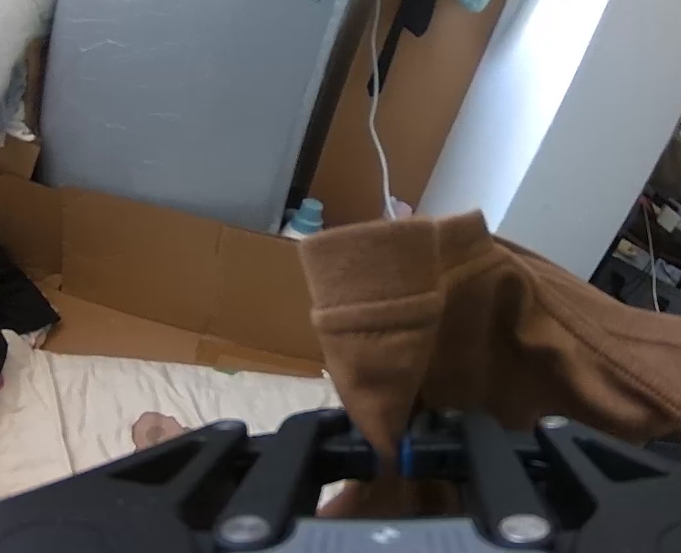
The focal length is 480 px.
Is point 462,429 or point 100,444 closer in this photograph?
point 462,429

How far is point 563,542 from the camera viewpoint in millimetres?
53

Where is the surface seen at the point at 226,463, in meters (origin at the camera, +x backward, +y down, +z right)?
(-0.081, 0.034, -0.022)

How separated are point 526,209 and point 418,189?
342mm

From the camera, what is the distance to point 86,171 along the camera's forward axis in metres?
0.662

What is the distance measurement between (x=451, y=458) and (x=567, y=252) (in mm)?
722

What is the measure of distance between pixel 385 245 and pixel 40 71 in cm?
74.4

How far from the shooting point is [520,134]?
0.666 metres

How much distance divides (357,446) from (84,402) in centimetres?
62.6

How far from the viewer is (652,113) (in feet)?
1.901

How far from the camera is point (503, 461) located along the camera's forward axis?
0.076m

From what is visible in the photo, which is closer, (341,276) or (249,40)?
(341,276)

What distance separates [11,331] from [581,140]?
34.78 inches

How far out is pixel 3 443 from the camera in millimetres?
479

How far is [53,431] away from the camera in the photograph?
1.735 feet

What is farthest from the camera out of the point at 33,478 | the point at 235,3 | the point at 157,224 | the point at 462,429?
the point at 157,224

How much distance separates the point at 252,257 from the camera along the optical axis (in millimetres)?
757

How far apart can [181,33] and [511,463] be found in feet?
2.256

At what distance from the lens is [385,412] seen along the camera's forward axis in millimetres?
103

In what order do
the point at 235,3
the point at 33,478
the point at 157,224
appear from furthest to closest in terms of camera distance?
1. the point at 157,224
2. the point at 235,3
3. the point at 33,478

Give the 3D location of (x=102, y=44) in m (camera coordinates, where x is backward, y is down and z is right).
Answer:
(-0.562, -0.329, -0.351)

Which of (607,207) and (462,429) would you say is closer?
(462,429)

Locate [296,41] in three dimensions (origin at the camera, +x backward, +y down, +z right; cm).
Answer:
(-60.9, -32.8, -6.7)
